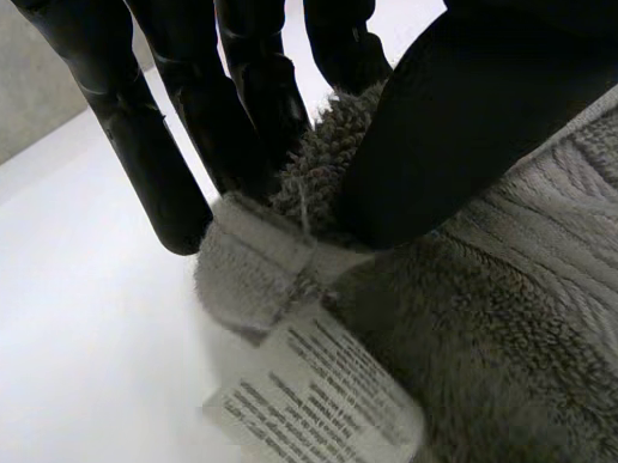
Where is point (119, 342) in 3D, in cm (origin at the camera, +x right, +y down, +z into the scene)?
(-9.5, 5.6, 23.6)

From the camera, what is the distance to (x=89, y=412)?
211mm

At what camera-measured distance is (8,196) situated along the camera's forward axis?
0.486 meters

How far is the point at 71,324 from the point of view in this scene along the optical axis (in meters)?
0.266

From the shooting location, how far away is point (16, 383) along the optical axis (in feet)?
0.821

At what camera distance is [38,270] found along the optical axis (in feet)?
1.092

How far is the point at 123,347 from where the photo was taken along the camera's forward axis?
231 mm

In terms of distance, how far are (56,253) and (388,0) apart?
0.349 metres

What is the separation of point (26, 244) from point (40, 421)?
20.0cm

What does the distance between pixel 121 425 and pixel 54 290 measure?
0.466 feet

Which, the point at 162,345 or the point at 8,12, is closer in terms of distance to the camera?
the point at 162,345

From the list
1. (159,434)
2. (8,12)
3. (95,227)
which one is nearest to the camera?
(159,434)

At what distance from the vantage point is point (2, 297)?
12.99 inches

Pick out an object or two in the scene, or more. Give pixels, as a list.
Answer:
- white care label (317, 426)

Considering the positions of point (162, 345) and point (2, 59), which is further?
point (2, 59)

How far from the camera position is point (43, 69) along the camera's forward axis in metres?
0.567

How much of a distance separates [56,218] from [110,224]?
0.278ft

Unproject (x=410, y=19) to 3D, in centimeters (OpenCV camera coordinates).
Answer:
(8.0, -16.8, 37.1)
